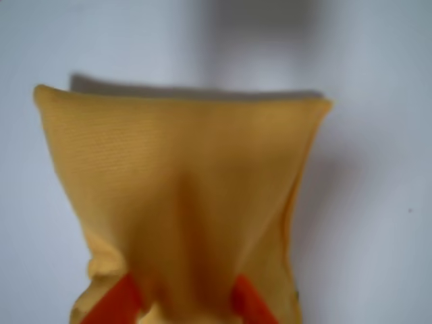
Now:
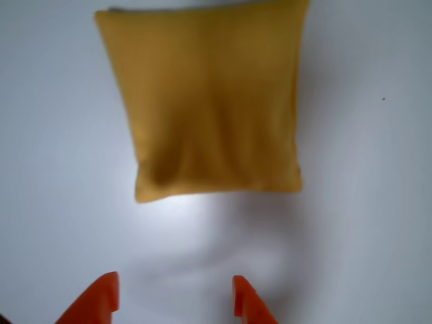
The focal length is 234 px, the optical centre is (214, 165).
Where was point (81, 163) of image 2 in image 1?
[21, 268]
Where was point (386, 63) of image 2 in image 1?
[407, 169]
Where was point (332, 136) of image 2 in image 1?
[339, 247]
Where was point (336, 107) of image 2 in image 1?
[345, 215]
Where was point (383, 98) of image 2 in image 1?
[402, 207]
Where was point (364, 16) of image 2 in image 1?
[382, 115]
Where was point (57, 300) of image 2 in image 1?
out of view
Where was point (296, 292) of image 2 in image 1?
out of view
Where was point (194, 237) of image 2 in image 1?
out of view
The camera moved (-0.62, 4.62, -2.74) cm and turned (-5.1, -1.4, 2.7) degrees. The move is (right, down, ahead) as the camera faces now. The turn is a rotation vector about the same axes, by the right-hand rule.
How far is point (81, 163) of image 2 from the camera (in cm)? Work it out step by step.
In image 1: (21, 268)
Lens distortion: small
Corrected for the turn = (21, 268) rotated by (5.1, 1.4, -2.7) degrees = (41, 251)
Disparity in y = 251 - 163 = 88 px
Pixels from centre = 251 - 165 = 86 px
Depth = (focal length * move down - pixels from centre * move ahead) / disparity = (234 * 4.62 - 86 * (-2.74)) / 88 = (1081.08 - (-235.64)) / 88 = 1316.72 / 88 = 15.0 cm
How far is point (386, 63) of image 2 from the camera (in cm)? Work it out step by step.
In image 1: (407, 169)
Lens distortion: small
Corrected for the turn = (407, 169) rotated by (5.1, 1.4, -2.7) degrees = (417, 139)
Disparity in y = 139 - 63 = 76 px
Pixels from centre = 139 - 165 = -26 px
Depth = (focal length * move down - pixels from centre * move ahead) / disparity = (234 * 4.62 - (-26) * (-2.74)) / 76 = (1081.08 - 71.24) / 76 = 1009.84 / 76 = 13.3 cm
